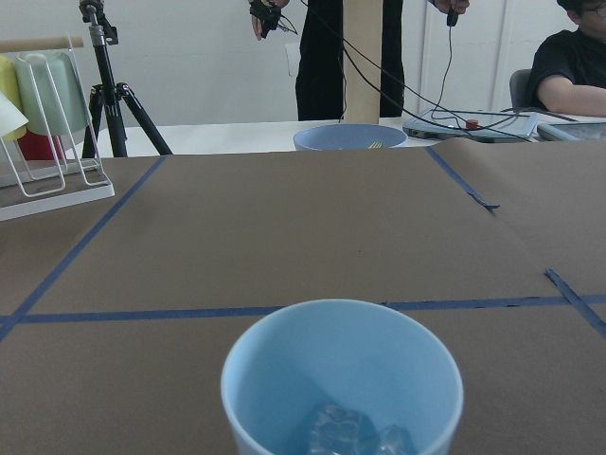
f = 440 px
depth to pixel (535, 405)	23.4 centimetres.
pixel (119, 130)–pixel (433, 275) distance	64.1 centimetres.
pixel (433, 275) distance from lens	35.0 centimetres.
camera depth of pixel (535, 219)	43.2 centimetres.
